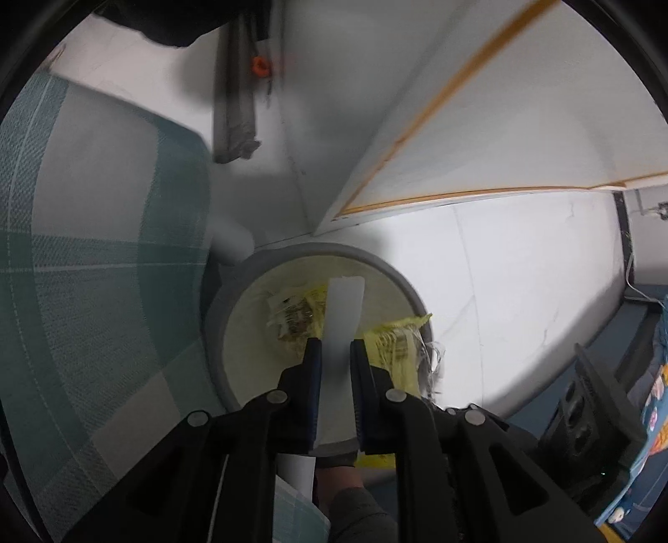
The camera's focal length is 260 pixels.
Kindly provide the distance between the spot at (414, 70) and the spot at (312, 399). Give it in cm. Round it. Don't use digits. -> Thirteen centimetres
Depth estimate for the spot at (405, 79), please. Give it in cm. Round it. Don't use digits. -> Eight centimetres
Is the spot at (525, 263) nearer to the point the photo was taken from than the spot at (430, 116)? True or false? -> False
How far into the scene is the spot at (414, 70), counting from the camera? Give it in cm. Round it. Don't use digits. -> Seven centimetres
